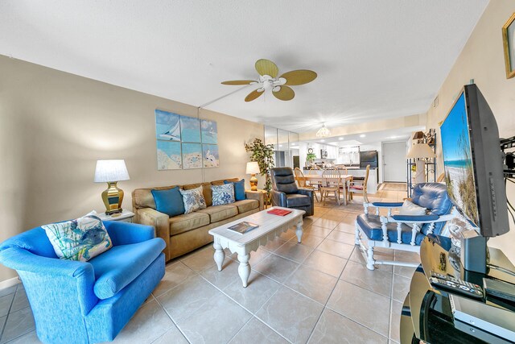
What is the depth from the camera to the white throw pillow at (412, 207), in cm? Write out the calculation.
Edge pixels: (402, 203), (426, 214)
Real size parallel to the image plane ≈ 28.9 cm
Apparent size = √((426 - 402)² + (214 - 203)²) = 26 px
Focal length ≈ 180 px
Depth = focal length × real size / apparent size = 180 × 28.9 / 26 = 200.1 cm
